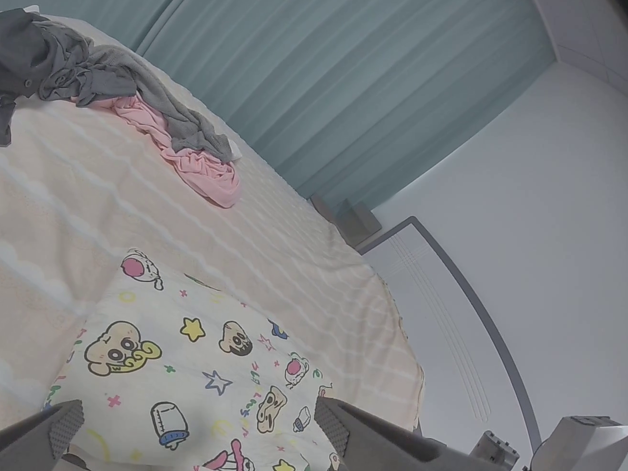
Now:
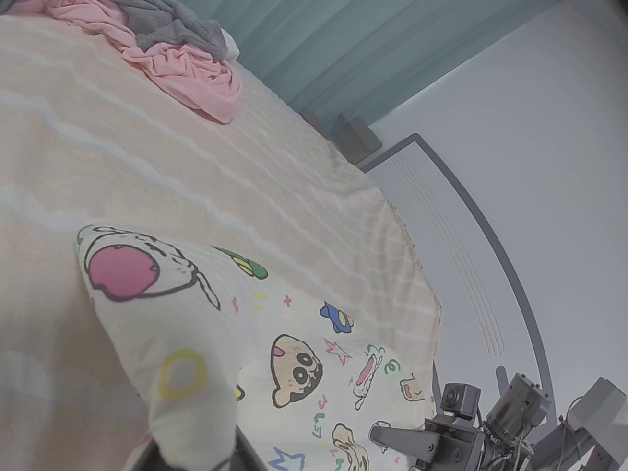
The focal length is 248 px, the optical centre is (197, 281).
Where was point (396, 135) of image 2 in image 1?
[394, 218]
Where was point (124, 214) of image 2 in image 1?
[149, 255]
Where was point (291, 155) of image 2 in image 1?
[282, 234]
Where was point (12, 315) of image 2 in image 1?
[89, 286]
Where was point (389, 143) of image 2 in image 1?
[388, 226]
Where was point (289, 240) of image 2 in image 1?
[259, 293]
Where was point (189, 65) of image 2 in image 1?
[204, 166]
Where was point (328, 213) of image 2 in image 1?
[307, 281]
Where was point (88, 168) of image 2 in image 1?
[134, 228]
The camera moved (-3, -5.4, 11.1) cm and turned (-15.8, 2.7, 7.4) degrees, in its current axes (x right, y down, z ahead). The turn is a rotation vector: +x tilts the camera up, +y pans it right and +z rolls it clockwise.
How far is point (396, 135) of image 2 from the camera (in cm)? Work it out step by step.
Match in image 1: (394, 218)
Lens distortion: too large to triangulate
Depth ~ 105.3 cm
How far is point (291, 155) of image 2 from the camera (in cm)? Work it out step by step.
Match in image 1: (282, 234)
Lens distortion: too large to triangulate
Depth ~ 46.6 cm
